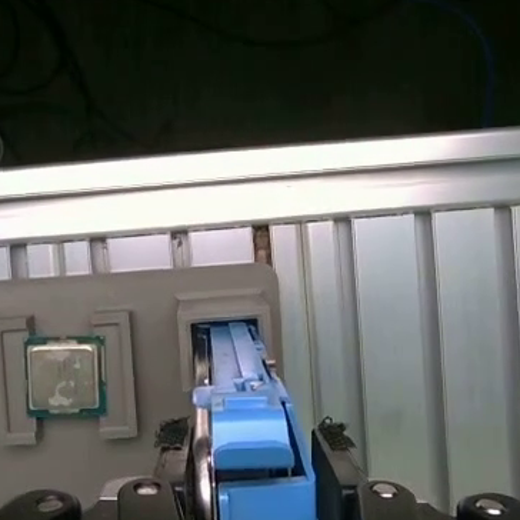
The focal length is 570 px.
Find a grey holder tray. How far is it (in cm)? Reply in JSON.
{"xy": [139, 307], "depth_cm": 26.7}
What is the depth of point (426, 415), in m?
0.276
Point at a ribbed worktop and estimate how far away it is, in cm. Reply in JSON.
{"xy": [466, 335], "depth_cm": 27.5}
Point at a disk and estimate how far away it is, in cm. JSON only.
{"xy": [237, 356], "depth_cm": 18.9}
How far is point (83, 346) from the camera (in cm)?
25.6
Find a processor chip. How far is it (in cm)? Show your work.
Location: (63, 377)
Endpoints: (26, 378), (105, 376)
Size in pixels = sqrt((105 - 26)^2 + (378 - 376)^2) = 79 px
Actual size: about 3.6 cm
Distance from the camera = focal length * actual size / size in pixels = 570 * 3.6 / 79 = 26.0 cm
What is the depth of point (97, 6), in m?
1.082
